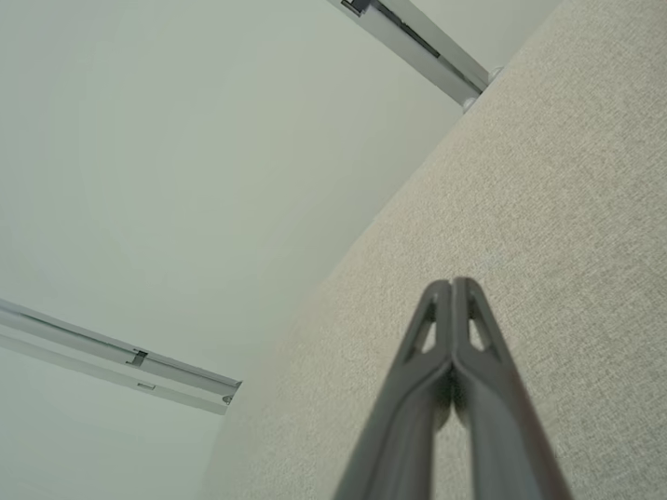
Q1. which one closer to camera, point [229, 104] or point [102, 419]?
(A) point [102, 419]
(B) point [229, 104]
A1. (B) point [229, 104]

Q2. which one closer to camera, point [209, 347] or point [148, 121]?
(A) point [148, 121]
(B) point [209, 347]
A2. (A) point [148, 121]

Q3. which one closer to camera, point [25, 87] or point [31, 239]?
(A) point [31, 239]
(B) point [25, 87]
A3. (B) point [25, 87]

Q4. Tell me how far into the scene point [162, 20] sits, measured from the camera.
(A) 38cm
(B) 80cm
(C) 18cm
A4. (B) 80cm

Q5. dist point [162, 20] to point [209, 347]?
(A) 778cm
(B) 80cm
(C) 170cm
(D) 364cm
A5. (B) 80cm

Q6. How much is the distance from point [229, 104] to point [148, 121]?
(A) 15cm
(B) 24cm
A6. (A) 15cm

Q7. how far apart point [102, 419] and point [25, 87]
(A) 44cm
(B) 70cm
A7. (B) 70cm

